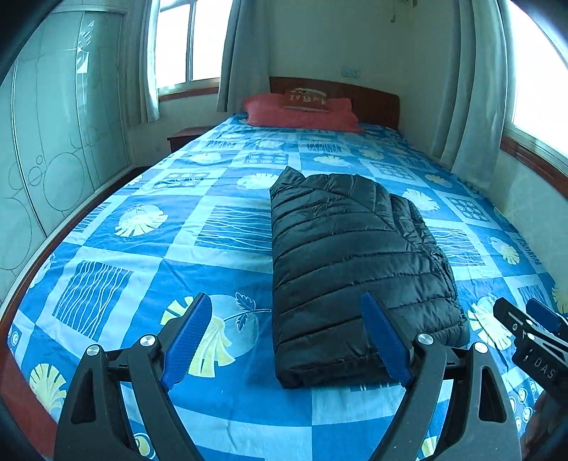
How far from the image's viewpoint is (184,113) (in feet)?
5.573

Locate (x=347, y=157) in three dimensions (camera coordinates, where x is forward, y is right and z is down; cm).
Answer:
(83.6, 25.5, -32.7)

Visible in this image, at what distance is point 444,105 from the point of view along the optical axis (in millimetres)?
754

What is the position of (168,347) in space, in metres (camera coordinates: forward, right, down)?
(0.066, -0.044, 0.042)

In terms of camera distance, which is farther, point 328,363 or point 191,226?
point 191,226

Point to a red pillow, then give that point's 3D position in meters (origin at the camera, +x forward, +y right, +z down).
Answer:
(302, 114), at (1.334, 0.111, -0.851)

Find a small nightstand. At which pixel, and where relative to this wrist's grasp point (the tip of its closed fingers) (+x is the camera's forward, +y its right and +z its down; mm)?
[185,137], offset (1415, -846, -872)

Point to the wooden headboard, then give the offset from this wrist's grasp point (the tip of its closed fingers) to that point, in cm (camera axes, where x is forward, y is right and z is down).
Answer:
[373,99], offset (138.7, 76.1, -123.4)

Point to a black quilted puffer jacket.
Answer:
(348,262)

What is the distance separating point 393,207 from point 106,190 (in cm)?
249.0

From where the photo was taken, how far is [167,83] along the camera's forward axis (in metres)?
1.612

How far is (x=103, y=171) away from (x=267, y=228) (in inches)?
90.29

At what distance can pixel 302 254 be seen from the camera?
0.880 feet

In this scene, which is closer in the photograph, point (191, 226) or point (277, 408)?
point (277, 408)

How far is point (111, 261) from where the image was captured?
12.25 inches

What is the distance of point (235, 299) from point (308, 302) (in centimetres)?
12.2

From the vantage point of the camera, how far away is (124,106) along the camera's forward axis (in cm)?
153.8

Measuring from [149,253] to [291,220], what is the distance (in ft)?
0.861

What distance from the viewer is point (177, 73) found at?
1.555 metres

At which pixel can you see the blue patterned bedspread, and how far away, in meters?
(220, 227), 0.420 meters

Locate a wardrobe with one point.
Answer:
[46,142]

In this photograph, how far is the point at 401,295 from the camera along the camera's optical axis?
0.642 ft

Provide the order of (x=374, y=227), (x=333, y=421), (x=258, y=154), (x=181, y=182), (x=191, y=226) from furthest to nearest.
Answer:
(x=258, y=154) → (x=181, y=182) → (x=191, y=226) → (x=374, y=227) → (x=333, y=421)
